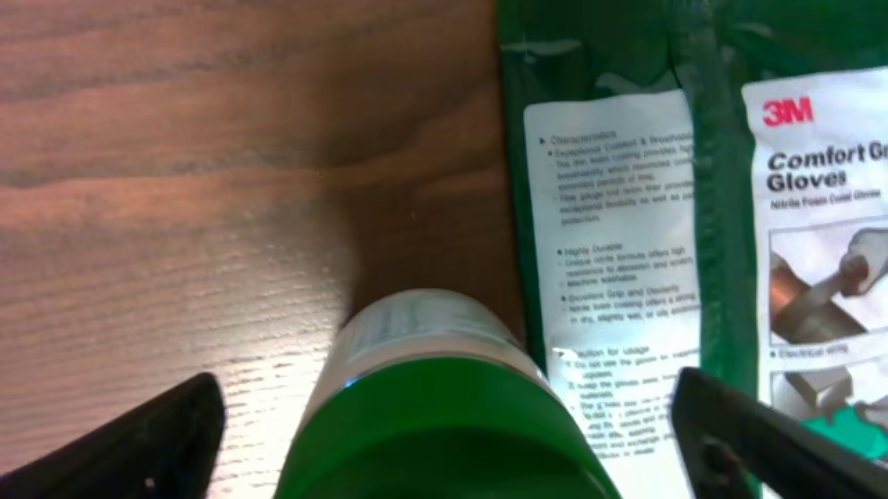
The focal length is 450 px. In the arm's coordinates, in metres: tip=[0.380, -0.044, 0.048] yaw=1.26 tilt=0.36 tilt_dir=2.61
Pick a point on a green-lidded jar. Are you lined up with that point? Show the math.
Green-lidded jar: pixel (436, 420)
Going straight down, the gripper lands at: (438, 412)
Offset right in the picture ~ -0.002 m
Offset up in the picture ~ 0.011 m
Picture right, in the arm's axes = (cos(yaw), sin(yaw)) = (cos(1.26), sin(1.26)) = (0.306, 0.952)
Picture up, in the arm's axes = (-sin(yaw), cos(yaw)) = (-0.952, 0.306)
Move = offset right * picture right + offset up * picture up = -0.002 * (0.306, 0.952) + 0.011 * (-0.952, 0.306) = (-0.011, 0.001) m
Goal = tip + move = (0.380, -0.044) + (-0.011, 0.001) = (0.369, -0.043) m
Length of the move = sqrt((-0.011)**2 + 0.001**2) = 0.011 m
Lined up (within 0.02 m)? 0.011 < 0.02, so yes
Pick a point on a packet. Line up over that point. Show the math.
Packet: pixel (597, 104)
Going straight down, the gripper lands at: (438, 412)
Offset right in the picture ~ 0.053 m
Offset up in the picture ~ 0.077 m
Picture right, in the arm's axes = (cos(yaw), sin(yaw)) = (cos(1.26), sin(1.26)) = (0.306, 0.952)
Picture up, in the arm's axes = (-sin(yaw), cos(yaw)) = (-0.952, 0.306)
Move = offset right * picture right + offset up * picture up = 0.053 * (0.306, 0.952) + 0.077 * (-0.952, 0.306) = (-0.057, 0.074) m
Goal = tip + move = (0.380, -0.044) + (-0.057, 0.074) = (0.323, 0.030) m
Length of the move = sqrt((-0.057)**2 + 0.074**2) = 0.093 m
Already lined up (within 0.02 m)? 0.093 >= 0.02, so no
